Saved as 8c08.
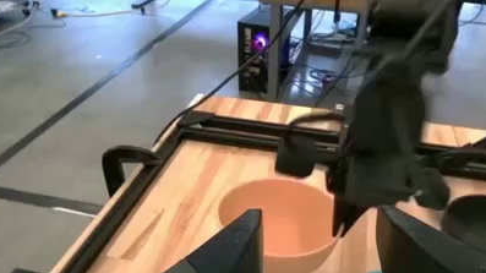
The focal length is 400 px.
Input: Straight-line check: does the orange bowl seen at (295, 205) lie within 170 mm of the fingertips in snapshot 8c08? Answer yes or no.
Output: No.
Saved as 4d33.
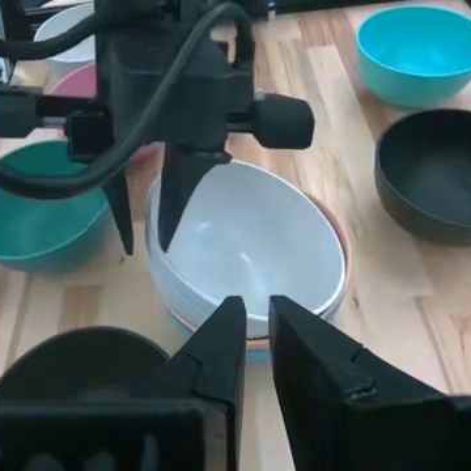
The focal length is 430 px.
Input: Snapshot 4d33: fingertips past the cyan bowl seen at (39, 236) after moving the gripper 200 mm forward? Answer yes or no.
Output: No.
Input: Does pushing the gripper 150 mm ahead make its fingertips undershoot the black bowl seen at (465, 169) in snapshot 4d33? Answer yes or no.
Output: Yes.
